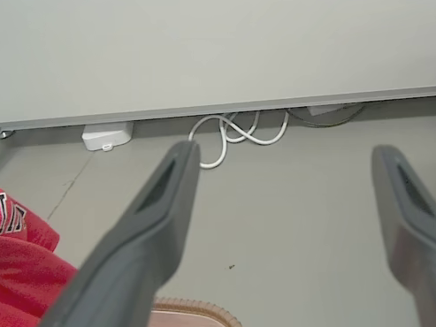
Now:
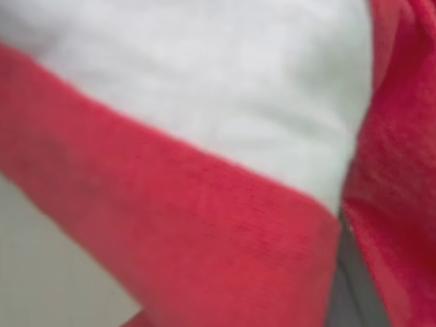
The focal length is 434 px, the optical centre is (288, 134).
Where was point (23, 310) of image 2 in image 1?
out of view
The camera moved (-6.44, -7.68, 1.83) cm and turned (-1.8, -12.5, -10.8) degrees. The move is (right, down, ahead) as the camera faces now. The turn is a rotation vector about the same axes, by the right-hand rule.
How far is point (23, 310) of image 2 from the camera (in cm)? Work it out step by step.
In image 1: out of view, so can't triangulate
Estimated depth ≈ 66.7 cm
